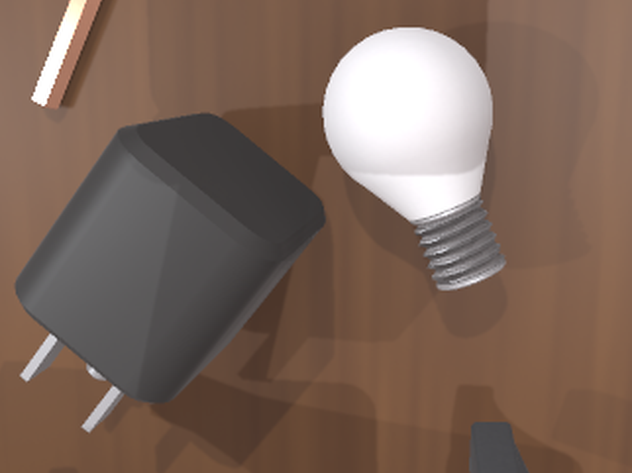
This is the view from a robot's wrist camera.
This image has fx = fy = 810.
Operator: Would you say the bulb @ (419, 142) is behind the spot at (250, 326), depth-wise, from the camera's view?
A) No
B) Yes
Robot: A
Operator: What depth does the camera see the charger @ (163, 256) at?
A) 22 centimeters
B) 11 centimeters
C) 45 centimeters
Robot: B
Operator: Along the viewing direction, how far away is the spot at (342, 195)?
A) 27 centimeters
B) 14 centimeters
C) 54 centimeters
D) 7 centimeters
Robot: B
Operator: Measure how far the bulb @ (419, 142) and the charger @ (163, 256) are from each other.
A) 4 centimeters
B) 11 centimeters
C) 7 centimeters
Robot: A
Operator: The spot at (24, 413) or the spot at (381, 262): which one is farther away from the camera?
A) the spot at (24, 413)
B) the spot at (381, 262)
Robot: A
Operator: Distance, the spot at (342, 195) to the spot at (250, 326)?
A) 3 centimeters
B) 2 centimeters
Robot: A
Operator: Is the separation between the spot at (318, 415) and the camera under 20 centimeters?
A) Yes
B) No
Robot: A
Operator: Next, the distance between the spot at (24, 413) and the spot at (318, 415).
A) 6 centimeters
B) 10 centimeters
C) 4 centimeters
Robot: A
